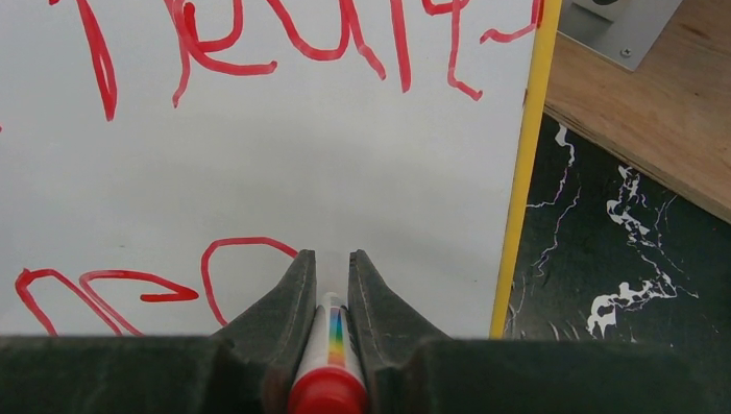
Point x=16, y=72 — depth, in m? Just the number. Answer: 0.124
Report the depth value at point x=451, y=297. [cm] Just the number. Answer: 19.5
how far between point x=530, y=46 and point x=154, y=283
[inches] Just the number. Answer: 6.3
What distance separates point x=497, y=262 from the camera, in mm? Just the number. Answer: 187
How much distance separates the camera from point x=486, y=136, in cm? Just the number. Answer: 15.4
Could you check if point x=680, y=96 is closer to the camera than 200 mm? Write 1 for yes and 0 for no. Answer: 0
